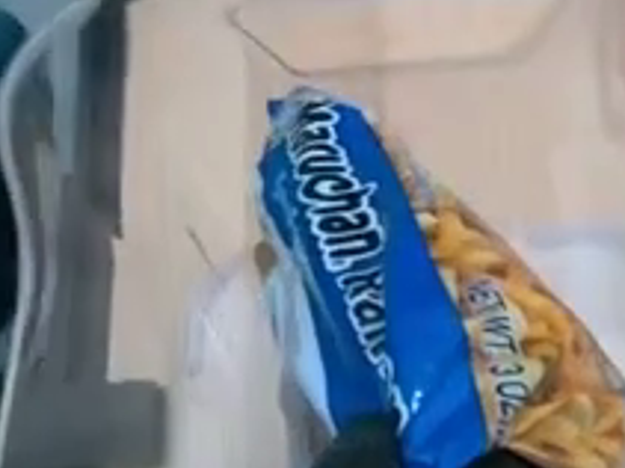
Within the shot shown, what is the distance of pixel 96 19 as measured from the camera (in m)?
0.366

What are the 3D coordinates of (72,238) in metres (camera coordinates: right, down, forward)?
(-0.080, 0.002, 0.319)

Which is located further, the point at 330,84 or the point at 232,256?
the point at 330,84

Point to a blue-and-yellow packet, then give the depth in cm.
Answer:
(484, 324), 11.0 cm

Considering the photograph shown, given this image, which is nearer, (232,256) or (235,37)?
(232,256)

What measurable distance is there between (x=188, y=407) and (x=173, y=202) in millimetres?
74

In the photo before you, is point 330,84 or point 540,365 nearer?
point 540,365

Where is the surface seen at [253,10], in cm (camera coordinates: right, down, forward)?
(-2.2, -8.1, 35.5)

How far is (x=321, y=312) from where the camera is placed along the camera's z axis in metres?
0.110

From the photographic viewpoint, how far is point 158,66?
1.145 ft

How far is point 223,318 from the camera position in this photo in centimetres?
29.2

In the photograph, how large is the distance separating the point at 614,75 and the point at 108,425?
0.195 m

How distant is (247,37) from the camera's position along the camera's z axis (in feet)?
1.145

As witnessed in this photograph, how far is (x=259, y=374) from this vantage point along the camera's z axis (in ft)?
0.922

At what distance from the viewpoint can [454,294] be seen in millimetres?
112

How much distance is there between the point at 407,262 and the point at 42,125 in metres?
0.260

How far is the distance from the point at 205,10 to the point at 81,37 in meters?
0.048

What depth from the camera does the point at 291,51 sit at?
342 millimetres
